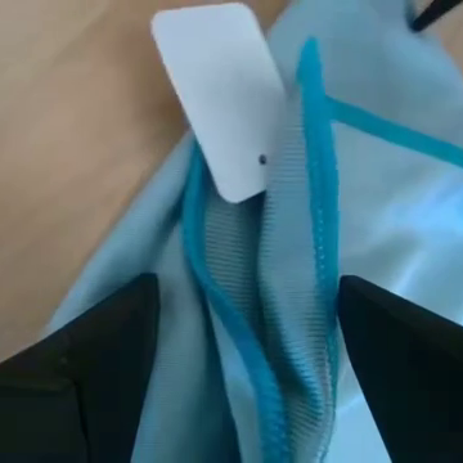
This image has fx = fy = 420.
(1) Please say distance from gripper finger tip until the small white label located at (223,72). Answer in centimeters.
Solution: 5.9cm.
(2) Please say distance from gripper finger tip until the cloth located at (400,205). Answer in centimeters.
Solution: 6.9cm.
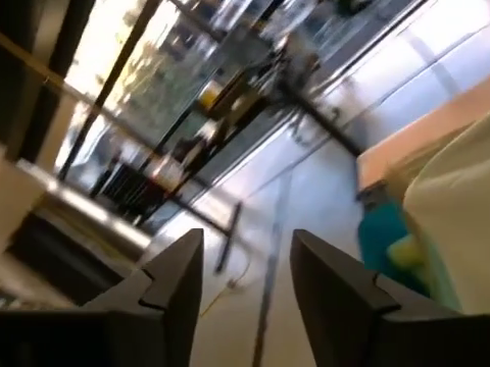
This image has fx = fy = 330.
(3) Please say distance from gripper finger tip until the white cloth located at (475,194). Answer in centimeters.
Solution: 16.2cm.
